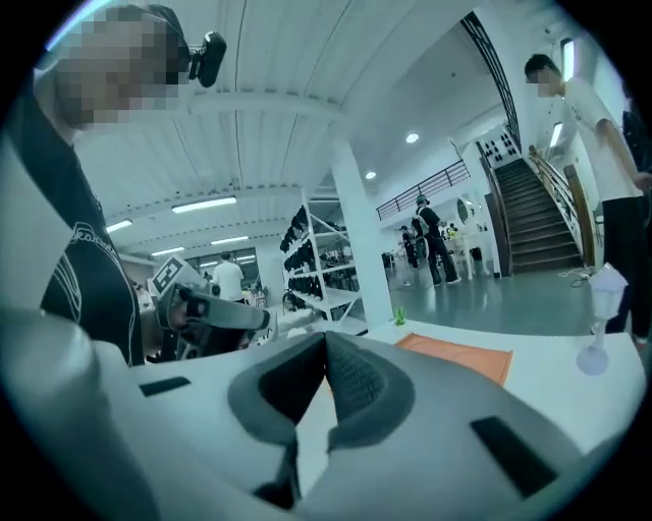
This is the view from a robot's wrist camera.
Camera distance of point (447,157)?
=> 436 cm or so.
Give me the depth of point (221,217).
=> 348 cm.
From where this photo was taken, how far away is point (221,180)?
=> It's 218 cm away.
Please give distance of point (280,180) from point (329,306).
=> Close to 245 cm.
